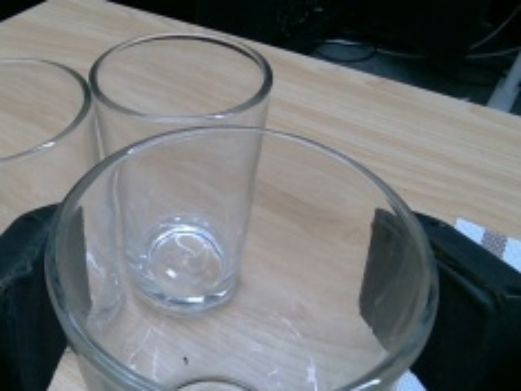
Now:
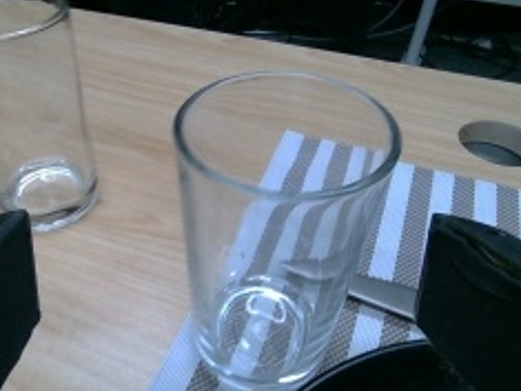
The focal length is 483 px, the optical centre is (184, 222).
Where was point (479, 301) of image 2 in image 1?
on the gripper
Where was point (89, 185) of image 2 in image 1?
[234, 264]
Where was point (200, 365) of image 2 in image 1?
out of view
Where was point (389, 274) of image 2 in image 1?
out of view
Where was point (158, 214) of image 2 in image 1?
[314, 310]
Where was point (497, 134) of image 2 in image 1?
out of view
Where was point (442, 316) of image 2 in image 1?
on the gripper
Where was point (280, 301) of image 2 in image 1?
out of view
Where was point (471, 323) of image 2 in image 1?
on the gripper
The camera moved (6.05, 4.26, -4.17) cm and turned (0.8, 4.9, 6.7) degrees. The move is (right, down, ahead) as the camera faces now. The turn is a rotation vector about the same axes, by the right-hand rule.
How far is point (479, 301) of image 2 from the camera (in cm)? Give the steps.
In image 1: it moves with the camera, so can't triangulate
Depth ≈ 7.9 cm
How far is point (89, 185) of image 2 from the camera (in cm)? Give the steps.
In image 1: (234, 264)
Lens distortion: small
Without the rotation = (234, 264) rotated by (-0.8, -4.9, -6.7) degrees = (198, 267)
Parallax in x = 198 − 89 = 109 px
Pixels from centre = 198 − 184 = 14 px
Depth = (focal length × move right − pixels from centre × move ahead) / parallax = (483 × 6.05 − 14 × (-4.17)) / 109 = (2922.15 − (-58.38)) / 109 = 2980.53 / 109 = 27.3 cm
